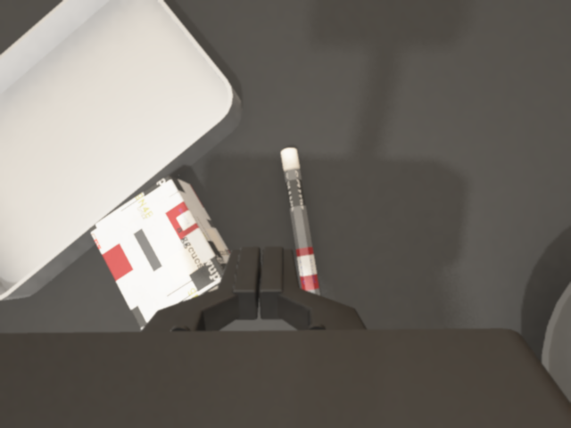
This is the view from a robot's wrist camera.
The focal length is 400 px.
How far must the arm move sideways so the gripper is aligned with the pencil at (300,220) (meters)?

Approximately 0.019 m to the right.

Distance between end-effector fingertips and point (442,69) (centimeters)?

approx 19.4 cm

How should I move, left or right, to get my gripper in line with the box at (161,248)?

For the box at (161,248), it's left.

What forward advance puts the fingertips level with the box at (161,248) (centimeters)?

7.5 cm more.

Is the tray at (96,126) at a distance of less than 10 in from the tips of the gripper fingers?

yes

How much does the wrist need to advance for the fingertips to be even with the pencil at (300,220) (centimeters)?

That'd be 9.6 cm.

